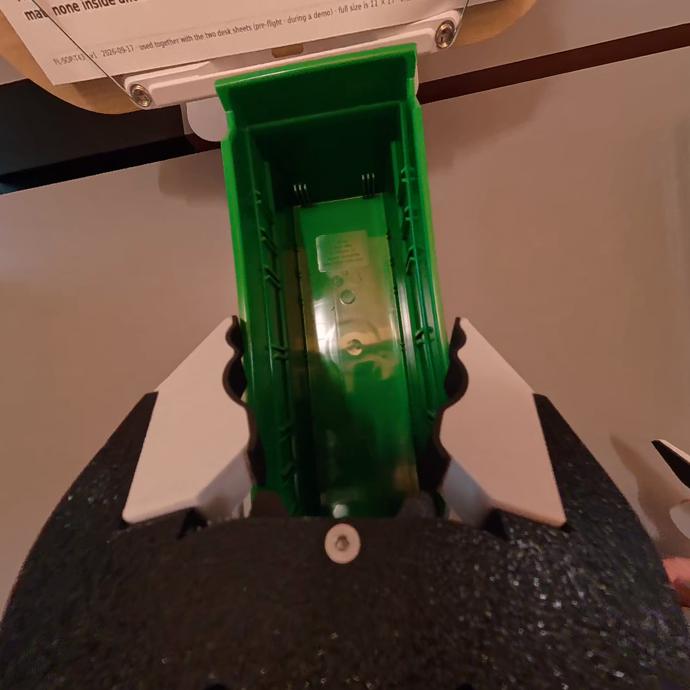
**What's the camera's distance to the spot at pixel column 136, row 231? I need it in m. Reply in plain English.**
Around 0.292 metres.

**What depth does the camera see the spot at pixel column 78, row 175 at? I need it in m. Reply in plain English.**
I'd say 0.306 metres.

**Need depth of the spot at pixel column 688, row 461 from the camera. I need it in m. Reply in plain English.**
Close to 0.184 metres.

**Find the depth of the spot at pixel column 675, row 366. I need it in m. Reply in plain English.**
It's about 0.254 metres away.

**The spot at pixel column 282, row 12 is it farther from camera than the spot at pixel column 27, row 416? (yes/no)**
No

